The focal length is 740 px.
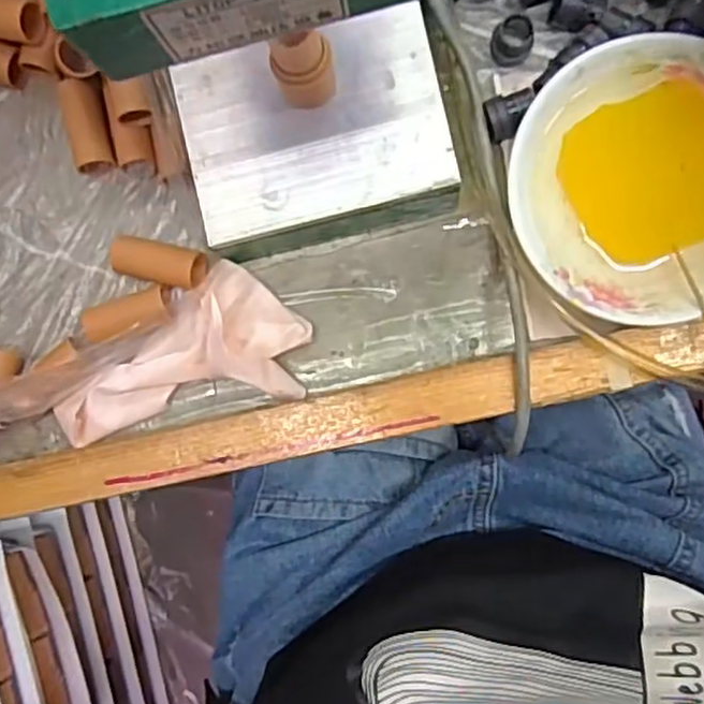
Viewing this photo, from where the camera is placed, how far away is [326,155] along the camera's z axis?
1.146 feet

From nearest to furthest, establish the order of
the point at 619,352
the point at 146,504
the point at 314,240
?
the point at 619,352, the point at 314,240, the point at 146,504

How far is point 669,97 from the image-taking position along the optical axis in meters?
0.359

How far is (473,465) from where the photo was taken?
0.442m

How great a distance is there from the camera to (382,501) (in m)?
0.460

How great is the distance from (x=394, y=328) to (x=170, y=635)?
39.1 cm

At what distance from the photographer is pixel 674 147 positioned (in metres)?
0.362

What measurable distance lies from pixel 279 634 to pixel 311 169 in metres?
0.273

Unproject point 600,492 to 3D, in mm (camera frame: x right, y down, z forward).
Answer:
(148, 84, 441)

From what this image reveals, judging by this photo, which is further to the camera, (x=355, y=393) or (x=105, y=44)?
(x=355, y=393)

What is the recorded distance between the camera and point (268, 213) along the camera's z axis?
34.9 cm

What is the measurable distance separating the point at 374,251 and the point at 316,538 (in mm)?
180

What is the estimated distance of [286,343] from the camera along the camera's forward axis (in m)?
0.377

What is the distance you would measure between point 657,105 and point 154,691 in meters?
0.556

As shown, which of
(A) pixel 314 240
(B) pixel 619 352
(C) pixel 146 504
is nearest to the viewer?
(B) pixel 619 352

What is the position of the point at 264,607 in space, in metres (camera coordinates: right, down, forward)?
(-0.055, 0.163, 0.463)

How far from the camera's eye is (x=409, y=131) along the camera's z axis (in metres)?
0.345

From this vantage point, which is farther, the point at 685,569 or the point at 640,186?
the point at 685,569

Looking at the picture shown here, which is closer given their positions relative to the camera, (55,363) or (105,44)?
(105,44)

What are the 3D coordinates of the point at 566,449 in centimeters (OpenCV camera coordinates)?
(13.6, 6.2, 47.1)

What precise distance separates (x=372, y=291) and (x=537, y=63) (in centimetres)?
14.5

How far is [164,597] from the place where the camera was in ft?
2.054

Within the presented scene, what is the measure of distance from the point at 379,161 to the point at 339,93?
0.125ft
